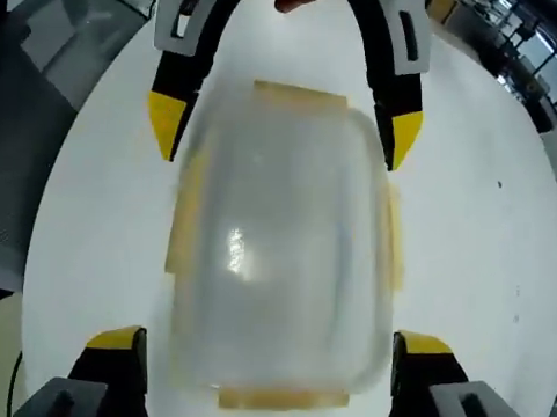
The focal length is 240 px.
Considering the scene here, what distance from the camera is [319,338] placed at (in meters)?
0.165

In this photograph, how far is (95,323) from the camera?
0.453ft

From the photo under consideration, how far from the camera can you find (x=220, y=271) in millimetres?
171

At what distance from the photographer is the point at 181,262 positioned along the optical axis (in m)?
0.168

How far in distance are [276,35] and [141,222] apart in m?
0.301

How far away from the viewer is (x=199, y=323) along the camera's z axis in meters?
0.155

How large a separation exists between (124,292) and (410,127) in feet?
0.730

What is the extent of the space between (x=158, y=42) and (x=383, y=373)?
0.889 ft

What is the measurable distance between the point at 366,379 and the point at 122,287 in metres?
0.211

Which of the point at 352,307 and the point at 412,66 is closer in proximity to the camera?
the point at 412,66

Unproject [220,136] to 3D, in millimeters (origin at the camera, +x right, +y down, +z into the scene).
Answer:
(-51, -66, 210)

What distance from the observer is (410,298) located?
0.615 ft

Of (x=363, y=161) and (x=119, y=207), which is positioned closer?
(x=119, y=207)

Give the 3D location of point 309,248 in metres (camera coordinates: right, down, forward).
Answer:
(0.024, 0.031, 0.188)

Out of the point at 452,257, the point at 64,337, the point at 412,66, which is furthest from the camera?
the point at 452,257

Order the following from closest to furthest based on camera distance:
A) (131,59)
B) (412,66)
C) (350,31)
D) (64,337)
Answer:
1. (412,66)
2. (64,337)
3. (131,59)
4. (350,31)

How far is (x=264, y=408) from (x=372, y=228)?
17.2cm

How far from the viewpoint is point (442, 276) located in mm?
201

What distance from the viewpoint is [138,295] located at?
0.504ft

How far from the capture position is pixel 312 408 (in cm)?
14.4

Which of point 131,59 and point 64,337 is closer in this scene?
point 64,337

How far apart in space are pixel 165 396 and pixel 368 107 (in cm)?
34.7

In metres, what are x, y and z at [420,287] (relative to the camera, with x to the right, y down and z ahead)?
(0.134, 0.071, 0.192)
